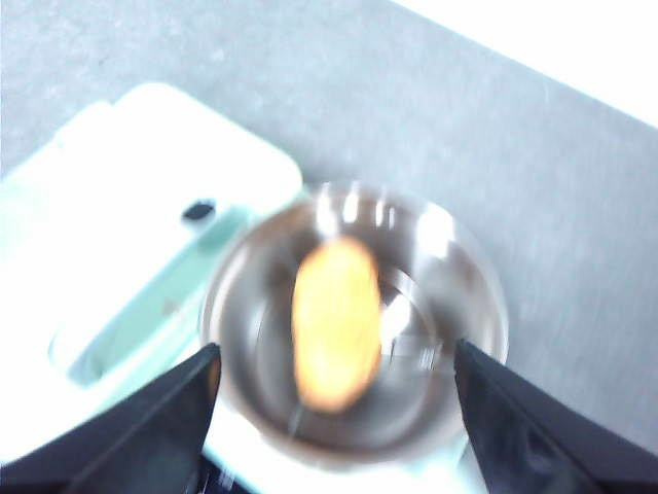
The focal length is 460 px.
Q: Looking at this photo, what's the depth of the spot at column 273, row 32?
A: I'd say 20.9 in.
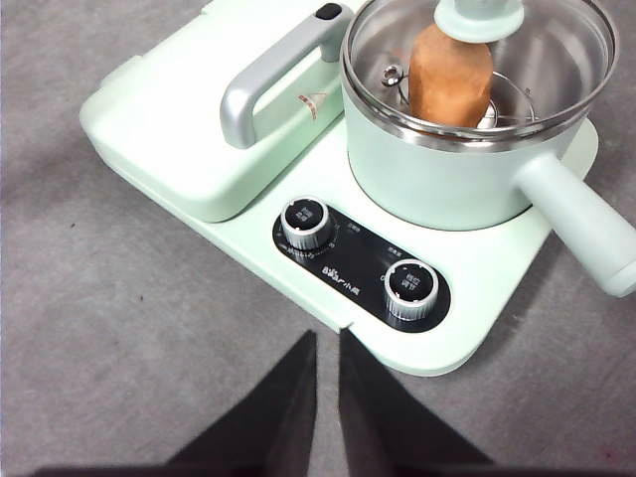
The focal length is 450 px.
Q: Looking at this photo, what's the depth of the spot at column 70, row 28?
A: I'd say 22.7 in.
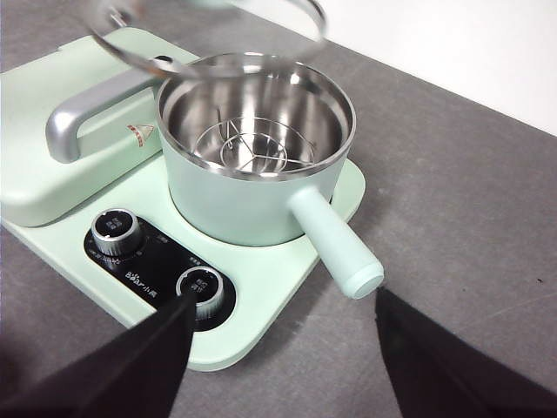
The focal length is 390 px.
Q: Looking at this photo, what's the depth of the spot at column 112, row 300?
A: I'd say 11.2 in.
